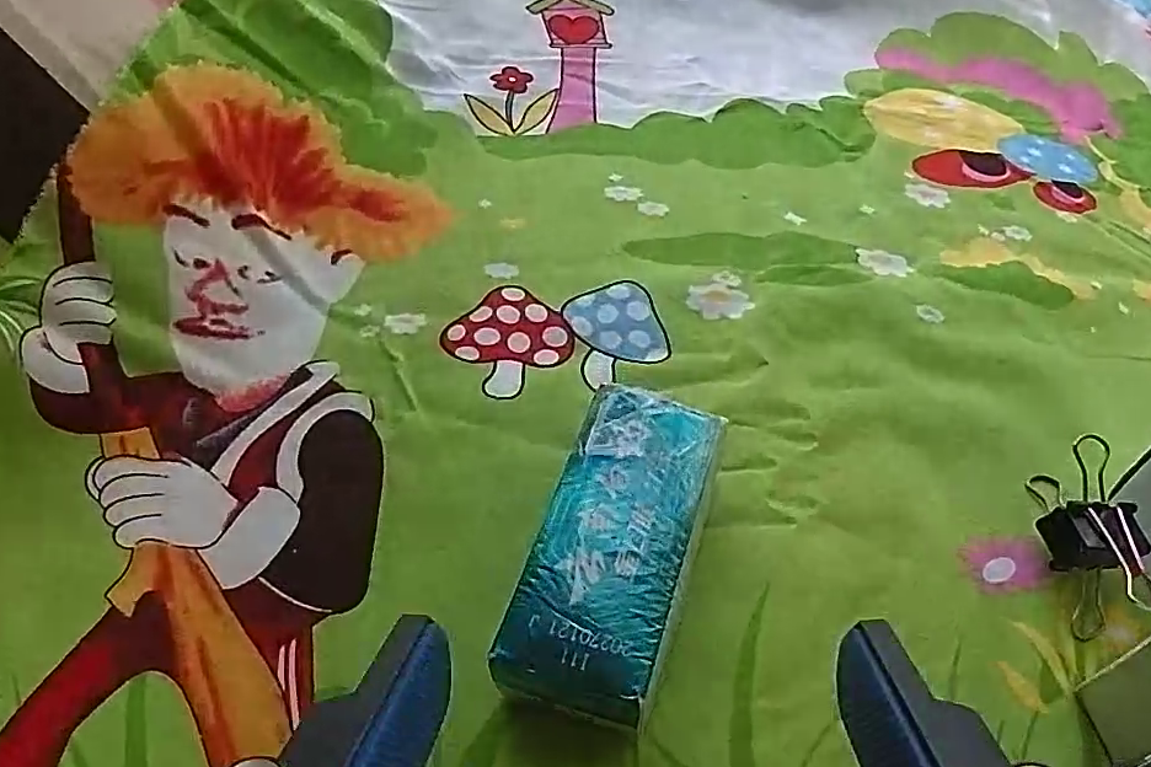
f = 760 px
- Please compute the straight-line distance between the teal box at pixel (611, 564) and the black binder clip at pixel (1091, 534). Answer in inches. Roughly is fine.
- 5 inches
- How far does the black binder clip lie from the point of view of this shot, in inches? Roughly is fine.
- 7 inches
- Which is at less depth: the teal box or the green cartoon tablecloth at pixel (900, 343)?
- The teal box
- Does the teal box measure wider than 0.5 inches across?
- Yes
